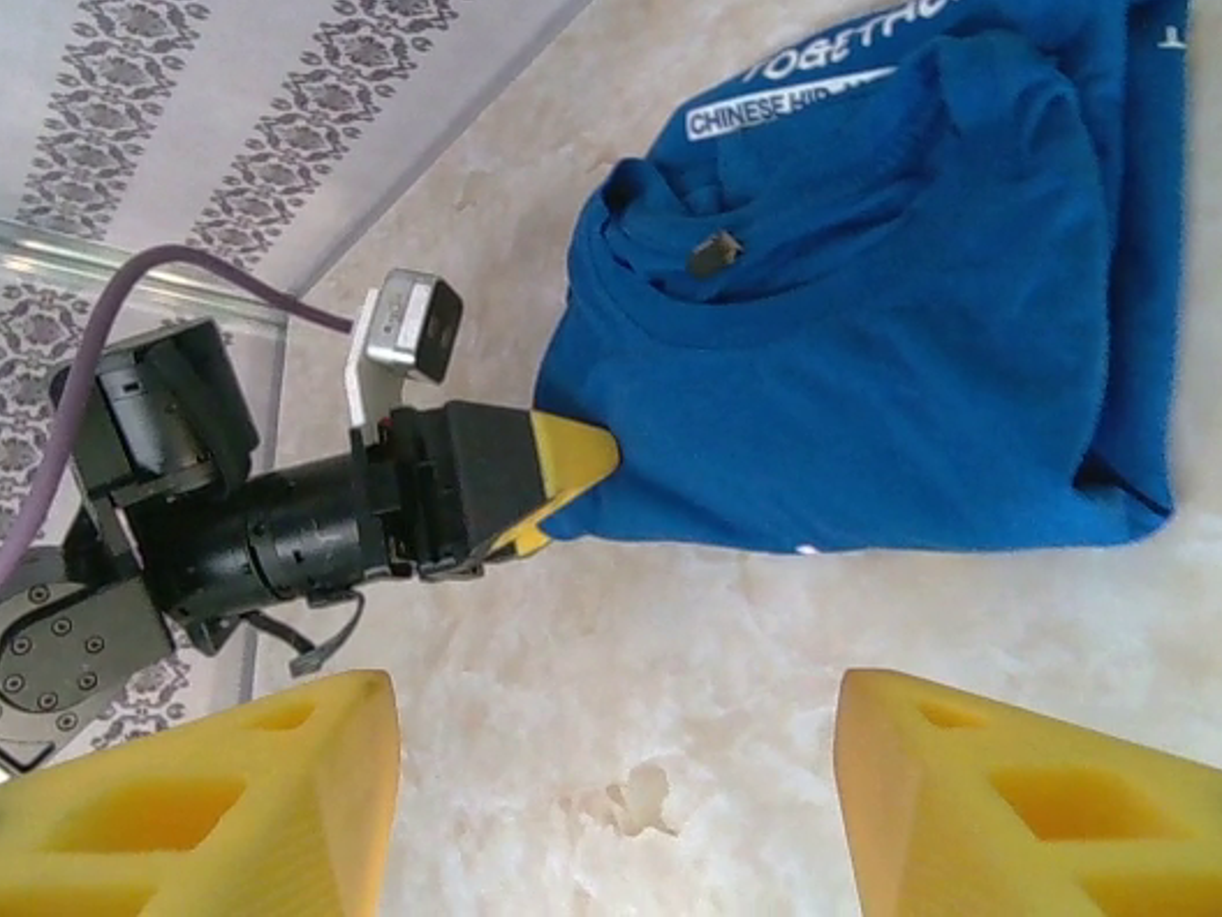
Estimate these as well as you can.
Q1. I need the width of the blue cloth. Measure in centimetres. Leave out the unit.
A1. 21.2

